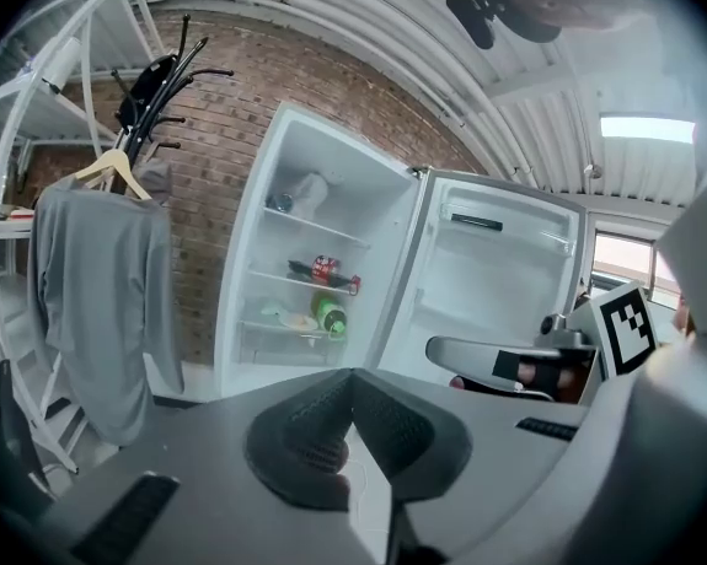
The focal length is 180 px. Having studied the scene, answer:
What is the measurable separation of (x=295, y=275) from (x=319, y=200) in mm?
334

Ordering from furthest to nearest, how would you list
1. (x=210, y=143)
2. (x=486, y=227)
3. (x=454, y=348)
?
(x=210, y=143) → (x=486, y=227) → (x=454, y=348)

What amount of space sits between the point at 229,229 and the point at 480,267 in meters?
1.04

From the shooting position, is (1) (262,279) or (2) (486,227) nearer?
(2) (486,227)

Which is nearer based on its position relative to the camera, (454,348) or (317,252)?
(454,348)

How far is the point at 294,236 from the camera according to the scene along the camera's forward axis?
0.83 meters

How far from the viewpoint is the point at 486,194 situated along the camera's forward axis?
413 mm

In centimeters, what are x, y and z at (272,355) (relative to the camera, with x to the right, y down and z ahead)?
(-28.5, 25.9, 59.9)

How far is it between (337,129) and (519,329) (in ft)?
2.31

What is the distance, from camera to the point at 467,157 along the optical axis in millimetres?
1435

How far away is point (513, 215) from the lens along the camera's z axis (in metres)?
0.38

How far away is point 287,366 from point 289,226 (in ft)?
1.98

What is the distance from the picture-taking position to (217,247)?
78.9 centimetres

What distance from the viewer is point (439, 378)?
0.47m

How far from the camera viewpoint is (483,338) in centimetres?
41.7

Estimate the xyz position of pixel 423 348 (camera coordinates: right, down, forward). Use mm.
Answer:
(199, 188, 495)

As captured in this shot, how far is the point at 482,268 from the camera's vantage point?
424 mm

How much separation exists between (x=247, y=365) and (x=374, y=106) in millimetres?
1603

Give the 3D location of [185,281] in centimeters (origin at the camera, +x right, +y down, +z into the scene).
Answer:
(-84.6, 0.1, 74.3)

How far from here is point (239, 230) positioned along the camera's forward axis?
1.225ft

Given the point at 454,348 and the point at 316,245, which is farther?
the point at 316,245

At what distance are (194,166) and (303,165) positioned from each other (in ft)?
2.02

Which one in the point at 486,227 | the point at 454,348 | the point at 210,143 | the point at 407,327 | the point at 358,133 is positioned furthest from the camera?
the point at 358,133
